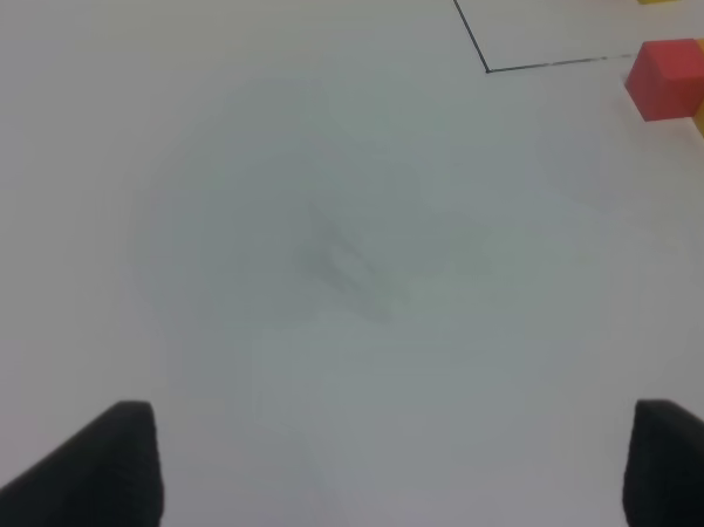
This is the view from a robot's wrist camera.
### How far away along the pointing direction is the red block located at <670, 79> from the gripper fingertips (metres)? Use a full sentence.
To be level with the red block located at <670, 79>, the gripper must still advance 0.330 metres.

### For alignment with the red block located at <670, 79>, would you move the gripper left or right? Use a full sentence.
Compared with the jaws, the red block located at <670, 79> is off to the right.

